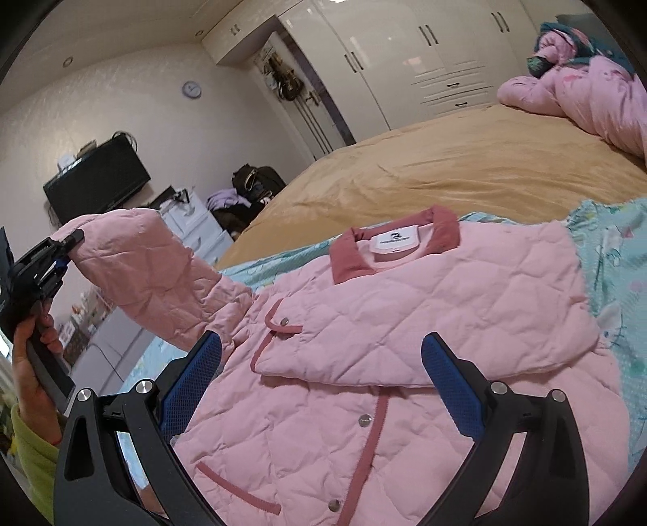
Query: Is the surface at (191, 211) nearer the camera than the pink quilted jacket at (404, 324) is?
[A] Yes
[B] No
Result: [B]
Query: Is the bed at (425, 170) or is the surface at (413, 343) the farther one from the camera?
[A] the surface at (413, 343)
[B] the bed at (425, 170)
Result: [B]
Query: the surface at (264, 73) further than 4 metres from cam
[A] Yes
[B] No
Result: [B]
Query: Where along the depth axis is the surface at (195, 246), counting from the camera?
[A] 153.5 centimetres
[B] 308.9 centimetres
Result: [A]
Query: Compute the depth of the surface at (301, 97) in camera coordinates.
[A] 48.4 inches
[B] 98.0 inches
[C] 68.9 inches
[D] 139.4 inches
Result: [B]
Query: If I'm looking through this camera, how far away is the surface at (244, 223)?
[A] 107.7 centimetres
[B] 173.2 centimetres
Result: [B]
